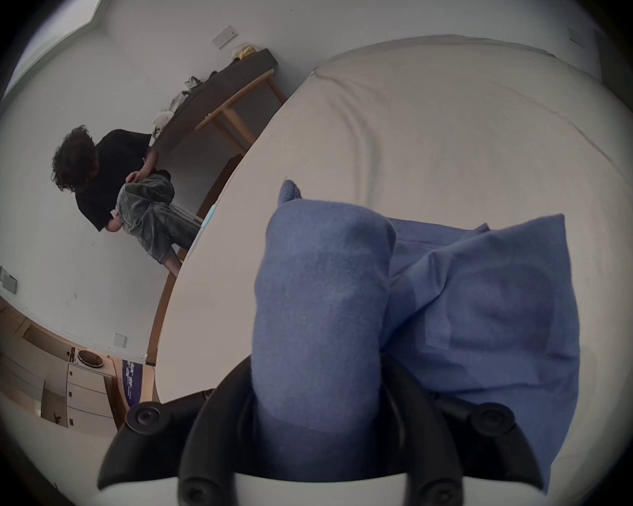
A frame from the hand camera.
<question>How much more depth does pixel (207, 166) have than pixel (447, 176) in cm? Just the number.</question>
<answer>131.8</answer>
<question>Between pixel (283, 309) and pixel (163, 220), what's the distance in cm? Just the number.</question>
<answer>80.4</answer>
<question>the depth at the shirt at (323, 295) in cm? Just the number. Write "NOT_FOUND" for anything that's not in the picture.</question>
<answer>6.8</answer>
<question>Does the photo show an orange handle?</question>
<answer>No</answer>
